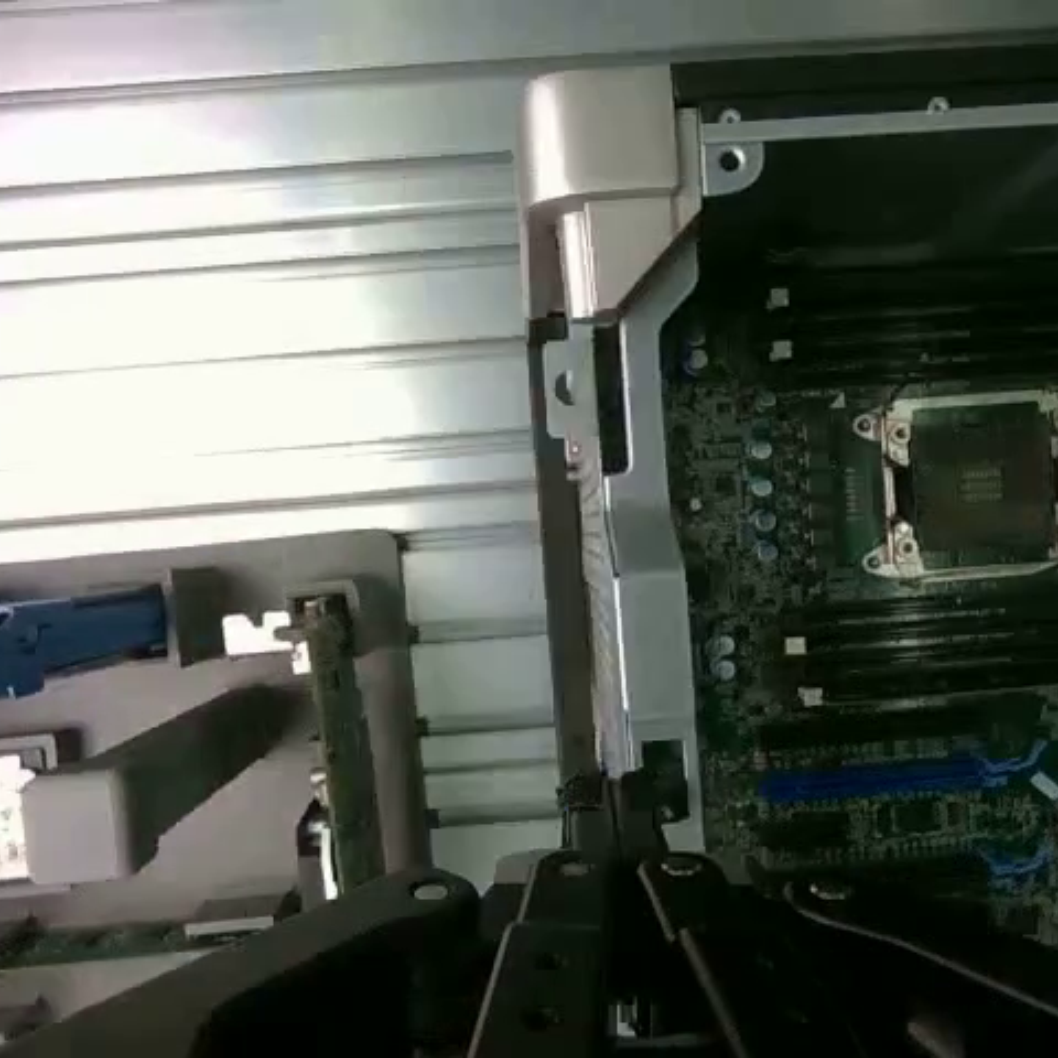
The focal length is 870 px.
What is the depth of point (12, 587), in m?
0.365
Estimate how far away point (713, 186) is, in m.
0.205
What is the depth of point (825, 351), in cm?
35.3
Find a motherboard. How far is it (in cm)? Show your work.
Position in the image: (964, 486)
Opposite edges: (966, 263), (966, 898)
Apparent span = 898 − 263 = 635 px
Real span ≈ 26.4 cm
Distance from the camera = focal length × real span / apparent span = 870 × 26.4 / 635 = 36.2 cm
